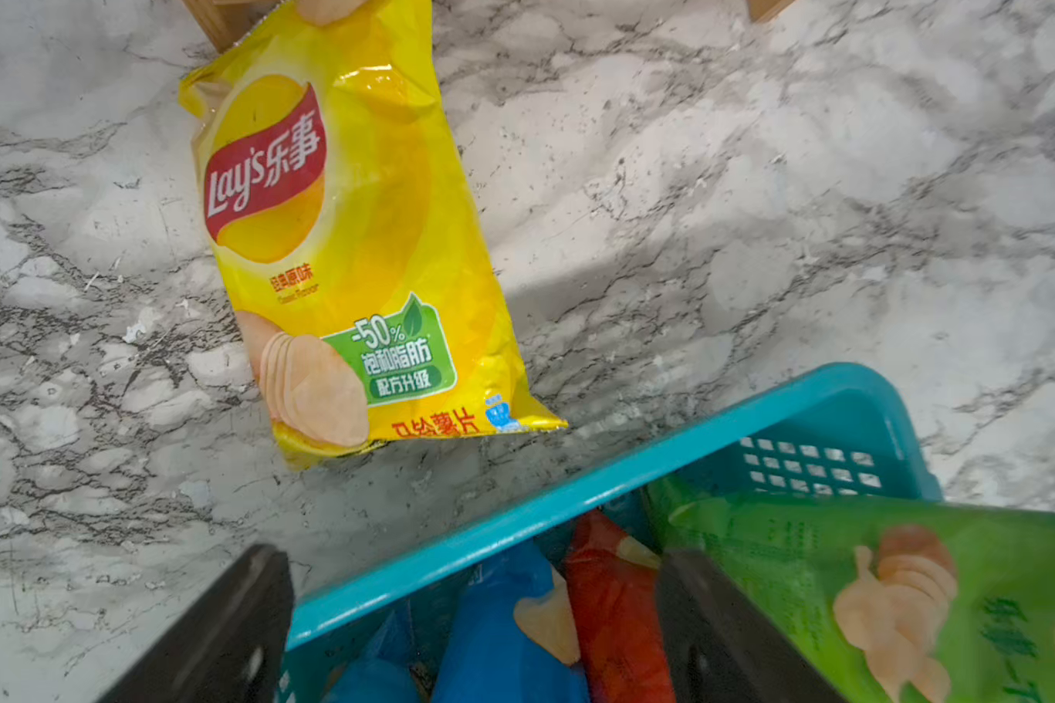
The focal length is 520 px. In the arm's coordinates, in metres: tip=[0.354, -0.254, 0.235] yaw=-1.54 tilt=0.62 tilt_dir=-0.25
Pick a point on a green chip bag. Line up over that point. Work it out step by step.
Green chip bag: pixel (977, 620)
Spot straight below the gripper: (402, 417)
Error right in the picture ~ 0.198 m
Error up in the picture ~ -0.054 m
Picture right, in the arm's axes = (cos(yaw), sin(yaw)) = (cos(-1.54), sin(-1.54)) = (0.031, -1.000)
Picture up, in the arm's axes = (-sin(yaw), cos(yaw)) = (1.000, 0.031)
Move = error right * picture right + error up * picture up = 0.198 * (0.031, -1.000) + (-0.054) * (1.000, 0.031) = (-0.048, -0.200) m
Target = tip + move = (0.354, -0.254) + (-0.048, -0.200) = (0.306, -0.454) m
Distance to move = sqrt((-0.048)**2 + (-0.200)**2) = 0.206 m
Lined up before moving (within 0.02 m)? 0.206 >= 0.02, so no
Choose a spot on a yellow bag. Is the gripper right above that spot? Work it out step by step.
Yellow bag: pixel (339, 207)
Spot straight below the gripper: (402, 417)
Error right in the picture ~ -0.031 m
Error up in the picture ~ 0.088 m
Picture right, in the arm's axes = (cos(yaw), sin(yaw)) = (cos(-1.54), sin(-1.54)) = (0.031, -1.000)
Picture up, in the arm's axes = (-sin(yaw), cos(yaw)) = (1.000, 0.031)
Move = error right * picture right + error up * picture up = -0.031 * (0.031, -1.000) + 0.088 * (1.000, 0.031) = (0.087, 0.034) m
Target = tip + move = (0.354, -0.254) + (0.087, 0.034) = (0.441, -0.220) m
Distance to move = sqrt(0.087**2 + 0.034**2) = 0.093 m
Lined up (within 0.02 m)? 0.093 >= 0.02, so no
